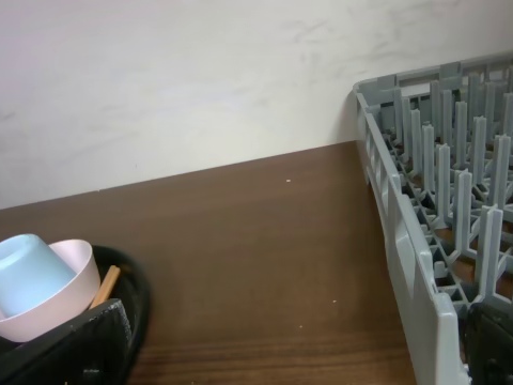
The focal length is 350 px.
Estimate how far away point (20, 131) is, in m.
0.62
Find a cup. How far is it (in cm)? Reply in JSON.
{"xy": [24, 273], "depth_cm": 32.1}
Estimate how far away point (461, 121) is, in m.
0.43
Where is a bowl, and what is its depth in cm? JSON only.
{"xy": [24, 326], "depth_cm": 31.5}
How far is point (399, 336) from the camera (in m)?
0.27
